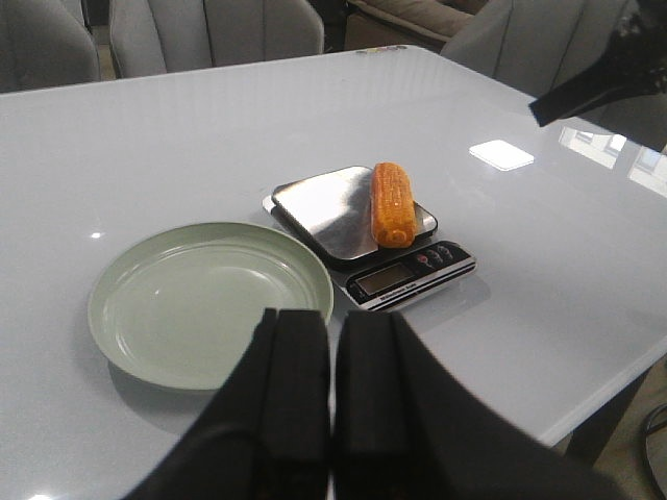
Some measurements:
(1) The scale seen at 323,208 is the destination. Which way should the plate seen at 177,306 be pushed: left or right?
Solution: Right.
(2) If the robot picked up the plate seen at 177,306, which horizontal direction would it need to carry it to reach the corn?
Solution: Right.
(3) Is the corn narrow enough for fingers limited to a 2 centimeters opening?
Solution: No.
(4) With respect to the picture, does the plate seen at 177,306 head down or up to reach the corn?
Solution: Up.
